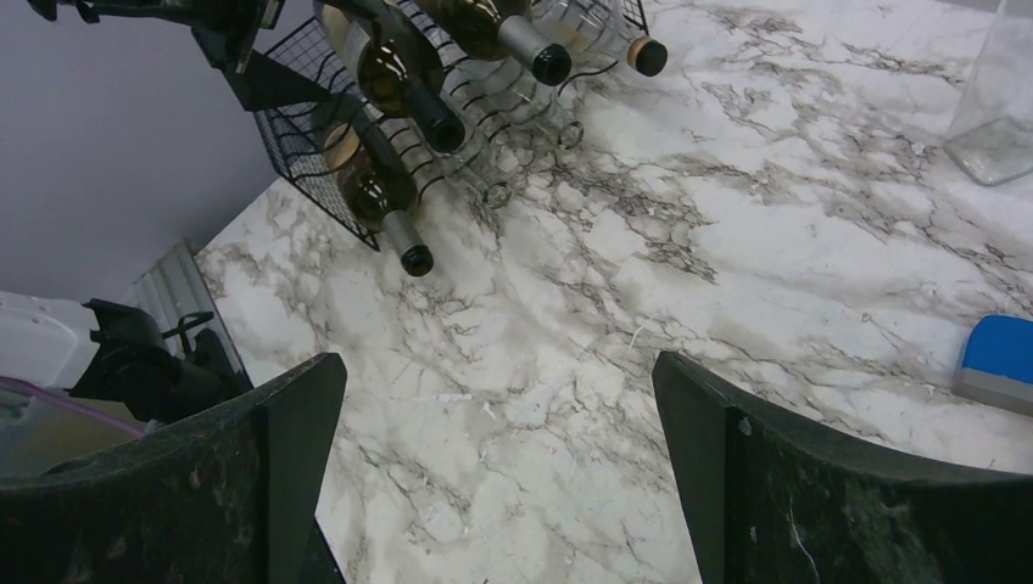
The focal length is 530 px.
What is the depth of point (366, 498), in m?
0.446
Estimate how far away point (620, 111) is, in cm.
53.6
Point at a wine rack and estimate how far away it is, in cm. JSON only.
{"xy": [302, 51], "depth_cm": 66.3}
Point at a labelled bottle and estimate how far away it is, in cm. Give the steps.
Pixel: (370, 177)
Edges: (347, 203), (406, 172)
Size in the image = √((406 - 347)² + (203 - 172)²) = 67 px
Real size ≈ 6.7 cm
Distance = focal length × real size / size in the image = 530 × 6.7 / 67 = 53.0 cm
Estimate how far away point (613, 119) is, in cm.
53.4
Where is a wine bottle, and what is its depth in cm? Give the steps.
Pixel: (392, 66)
Edges: (360, 90), (430, 44)
Size in the image = √((430 - 360)² + (90 - 44)²) = 84 px
Real size ≈ 7.1 cm
Distance = focal length × real size / size in the image = 530 × 7.1 / 84 = 44.8 cm
